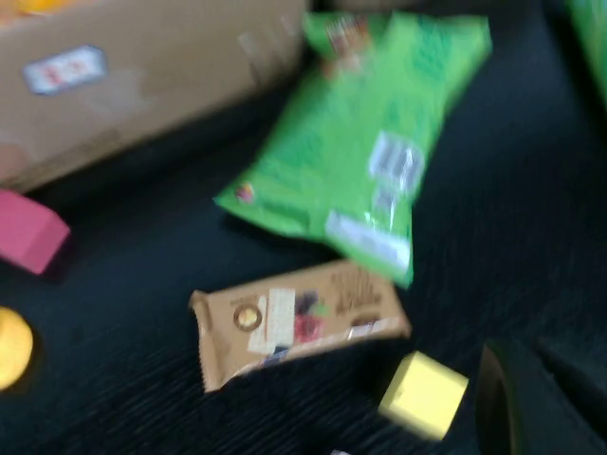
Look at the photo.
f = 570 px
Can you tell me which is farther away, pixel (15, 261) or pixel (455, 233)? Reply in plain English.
Looks like pixel (455, 233).
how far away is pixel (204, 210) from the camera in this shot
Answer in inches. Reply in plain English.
Maybe 16.2 in.
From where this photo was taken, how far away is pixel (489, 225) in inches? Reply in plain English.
It's 16.8 in away.
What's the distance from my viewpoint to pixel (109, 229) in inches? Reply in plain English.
Approximately 15.8 in.
